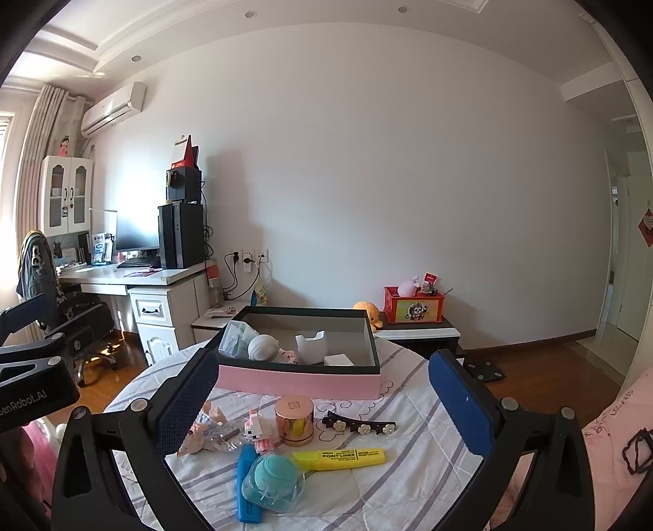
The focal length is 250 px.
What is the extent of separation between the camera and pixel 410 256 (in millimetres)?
1489

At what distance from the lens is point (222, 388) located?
0.351 meters

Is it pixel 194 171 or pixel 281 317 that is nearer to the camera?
pixel 281 317

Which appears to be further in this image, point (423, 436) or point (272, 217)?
point (272, 217)

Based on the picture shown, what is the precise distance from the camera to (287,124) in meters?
1.355

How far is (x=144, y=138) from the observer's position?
1391mm

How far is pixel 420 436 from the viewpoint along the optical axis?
250mm

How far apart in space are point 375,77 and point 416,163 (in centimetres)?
67.5

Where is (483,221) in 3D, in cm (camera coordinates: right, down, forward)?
(109.1, -39.0, 141.1)

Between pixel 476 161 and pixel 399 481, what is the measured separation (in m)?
1.802

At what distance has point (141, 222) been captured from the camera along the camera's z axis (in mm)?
1387

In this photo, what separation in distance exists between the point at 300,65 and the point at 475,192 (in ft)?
4.804

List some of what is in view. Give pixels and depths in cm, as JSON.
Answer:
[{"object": "counter", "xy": [408, 482], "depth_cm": 18.4}, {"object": "yellow highlighter", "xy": [341, 458], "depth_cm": 22.0}, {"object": "box", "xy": [298, 378], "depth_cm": 33.6}]

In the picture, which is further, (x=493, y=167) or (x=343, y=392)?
(x=493, y=167)

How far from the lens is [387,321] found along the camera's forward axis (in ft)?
4.536

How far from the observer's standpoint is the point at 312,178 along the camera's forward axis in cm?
142.1

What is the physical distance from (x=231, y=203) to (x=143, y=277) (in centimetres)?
71.6

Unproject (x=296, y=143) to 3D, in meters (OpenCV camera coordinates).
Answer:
(-0.158, -0.838, 1.380)
